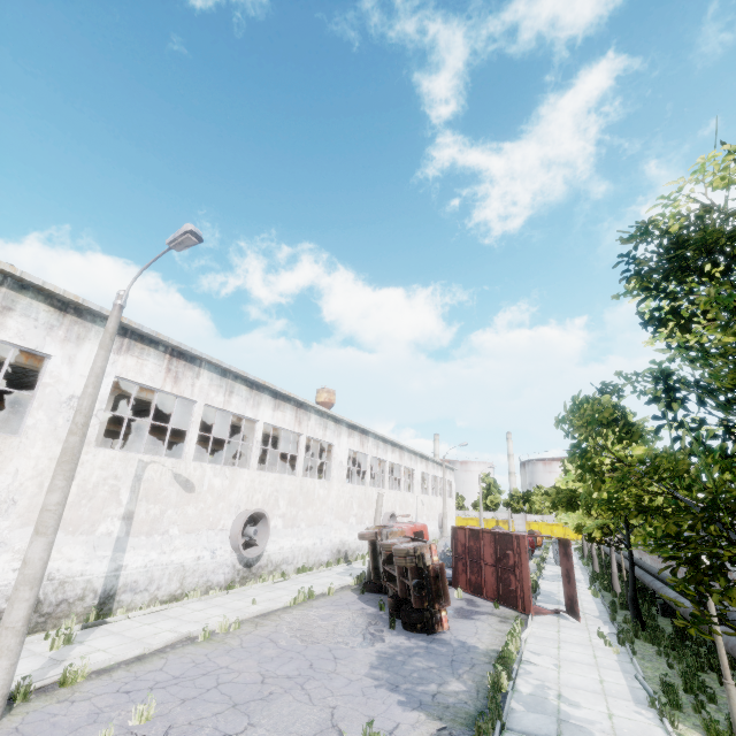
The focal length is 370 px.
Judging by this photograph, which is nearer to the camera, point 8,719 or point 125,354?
point 8,719

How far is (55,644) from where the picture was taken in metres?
9.79

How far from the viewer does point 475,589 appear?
1856cm

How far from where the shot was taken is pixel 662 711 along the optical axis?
26.0 feet

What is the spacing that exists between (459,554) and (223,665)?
1399cm

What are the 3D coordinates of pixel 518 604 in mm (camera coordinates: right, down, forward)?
(6557, 10325, 16078)

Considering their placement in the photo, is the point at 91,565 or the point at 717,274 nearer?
the point at 717,274

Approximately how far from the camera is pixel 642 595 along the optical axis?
19.7 meters

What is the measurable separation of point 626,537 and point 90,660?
18.7m

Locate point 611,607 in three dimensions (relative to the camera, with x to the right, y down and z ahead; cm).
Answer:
(1115, 1100, 1688)

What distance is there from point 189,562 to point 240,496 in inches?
142

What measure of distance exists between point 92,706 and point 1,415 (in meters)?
18.7

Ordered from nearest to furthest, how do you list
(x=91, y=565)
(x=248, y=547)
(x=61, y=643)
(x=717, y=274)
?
(x=717, y=274) < (x=61, y=643) < (x=91, y=565) < (x=248, y=547)

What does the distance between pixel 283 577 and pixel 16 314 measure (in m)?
16.4

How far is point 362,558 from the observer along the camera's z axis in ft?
90.5

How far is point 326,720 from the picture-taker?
734 cm

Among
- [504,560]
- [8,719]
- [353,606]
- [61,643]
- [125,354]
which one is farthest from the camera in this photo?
[504,560]

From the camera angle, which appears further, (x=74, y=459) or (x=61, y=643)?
(x=61, y=643)

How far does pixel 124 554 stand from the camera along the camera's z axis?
13211 millimetres

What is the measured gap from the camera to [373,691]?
337 inches

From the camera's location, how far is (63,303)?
40.4ft

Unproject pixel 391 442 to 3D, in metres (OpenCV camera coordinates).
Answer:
(2.34, 7.35, 36.47)

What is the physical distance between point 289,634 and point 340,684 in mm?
3773
